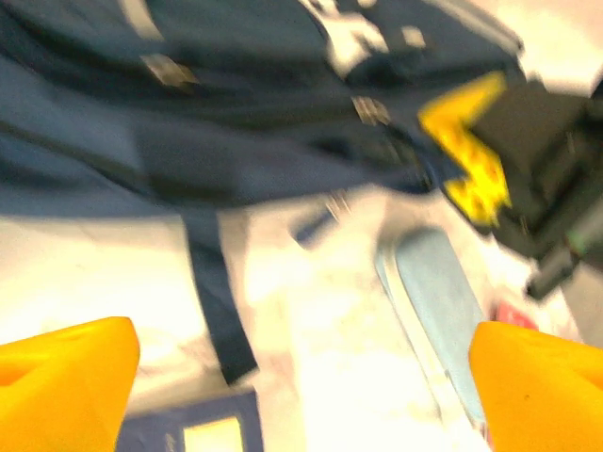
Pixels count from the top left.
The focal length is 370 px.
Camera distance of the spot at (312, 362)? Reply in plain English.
As far as I can tell, the spot at (312, 362) is 11.0in from the camera.
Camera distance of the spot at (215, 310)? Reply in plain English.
As far as I can tell, the spot at (215, 310) is 10.1in from the camera.
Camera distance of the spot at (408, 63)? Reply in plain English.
As far as I can tell, the spot at (408, 63) is 9.0in from the camera.
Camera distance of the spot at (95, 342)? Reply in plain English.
As far as I can tell, the spot at (95, 342) is 3.0in from the camera.
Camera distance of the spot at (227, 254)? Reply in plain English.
As far as I can tell, the spot at (227, 254) is 10.9in from the camera.
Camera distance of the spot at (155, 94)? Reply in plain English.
As far as I can tell, the spot at (155, 94) is 6.5in from the camera.
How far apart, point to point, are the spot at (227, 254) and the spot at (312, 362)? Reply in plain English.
Measured point to point, the spot at (227, 254) and the spot at (312, 362) are 4.1in apart.
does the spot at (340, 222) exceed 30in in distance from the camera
no
